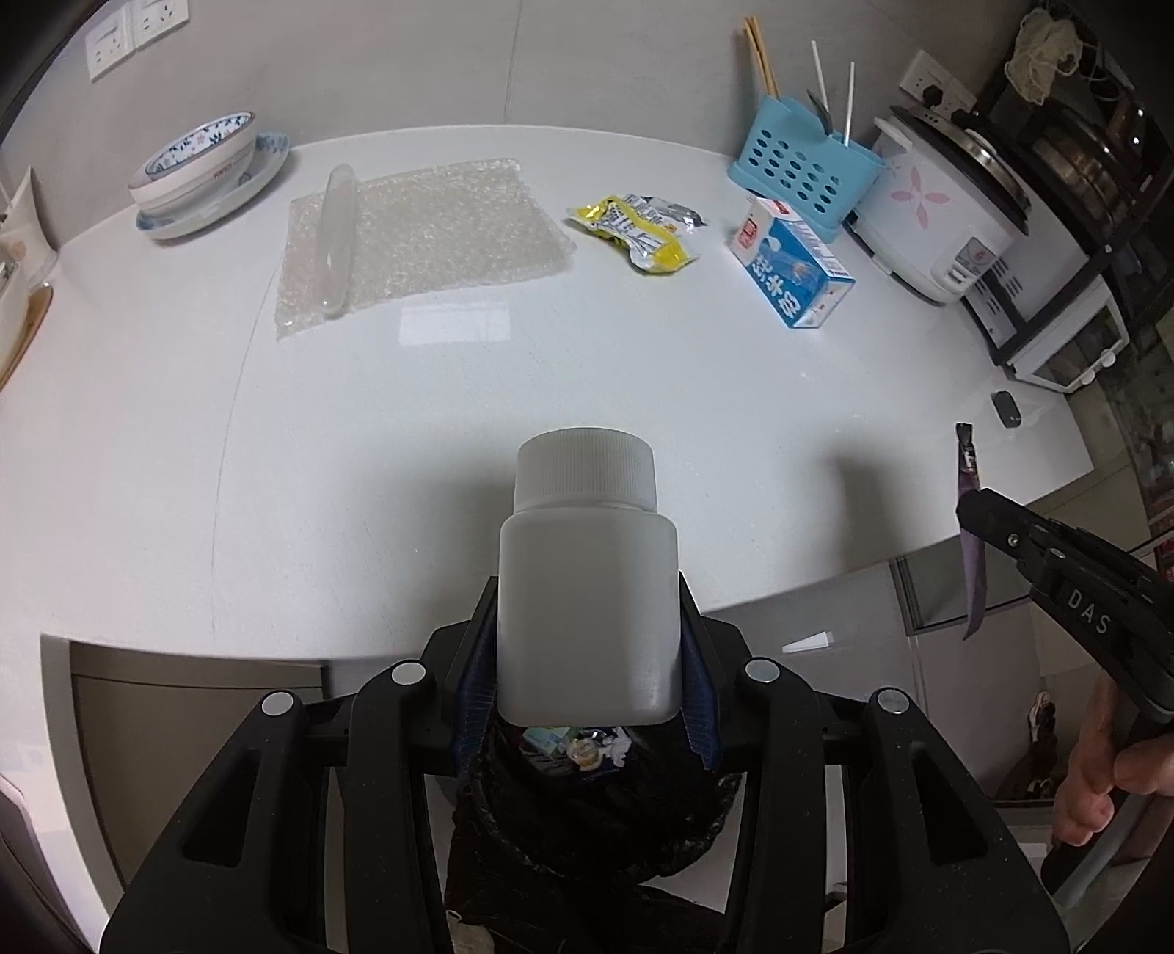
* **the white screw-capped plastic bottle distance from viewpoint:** 92 mm.
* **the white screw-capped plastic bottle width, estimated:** 39 mm.
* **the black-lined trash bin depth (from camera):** 485 mm.
